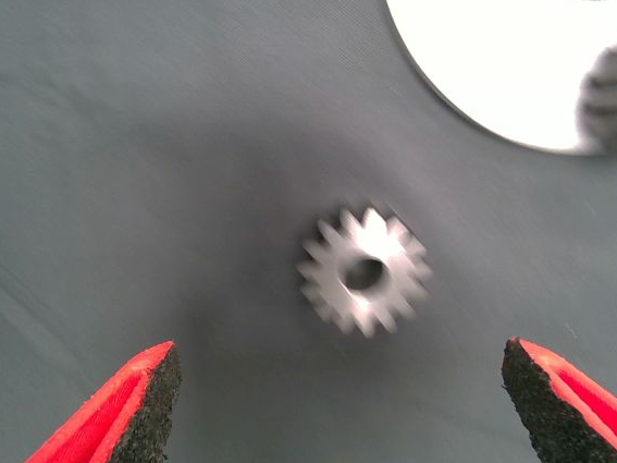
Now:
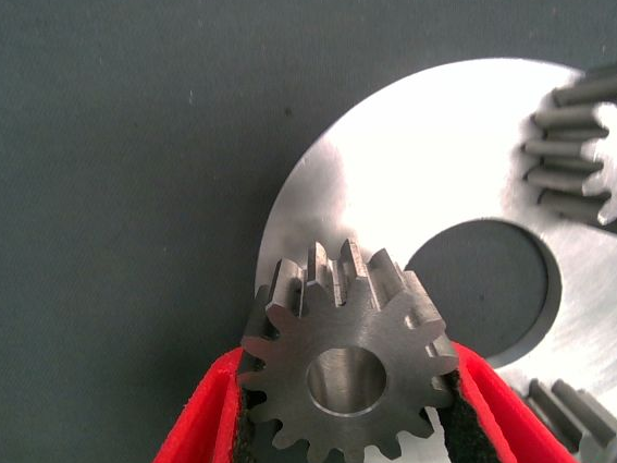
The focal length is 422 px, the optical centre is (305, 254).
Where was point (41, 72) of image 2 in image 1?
out of view
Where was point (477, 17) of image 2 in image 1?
out of view
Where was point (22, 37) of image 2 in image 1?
out of view
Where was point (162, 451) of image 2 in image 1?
on the gripper
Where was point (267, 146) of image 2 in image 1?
out of view
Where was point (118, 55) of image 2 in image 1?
out of view
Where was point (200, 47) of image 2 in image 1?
out of view
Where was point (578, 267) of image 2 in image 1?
out of view
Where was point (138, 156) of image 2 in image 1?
out of view
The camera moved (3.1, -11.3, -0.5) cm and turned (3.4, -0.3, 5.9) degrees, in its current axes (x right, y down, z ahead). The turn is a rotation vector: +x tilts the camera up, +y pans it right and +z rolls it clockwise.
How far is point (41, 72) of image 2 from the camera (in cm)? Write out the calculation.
Match in image 1: out of view, so can't triangulate
Estimated depth ≈ 12.0 cm
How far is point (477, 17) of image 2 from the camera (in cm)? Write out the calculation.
Match in image 1: out of view, so can't triangulate
Estimated depth ≈ 11.4 cm
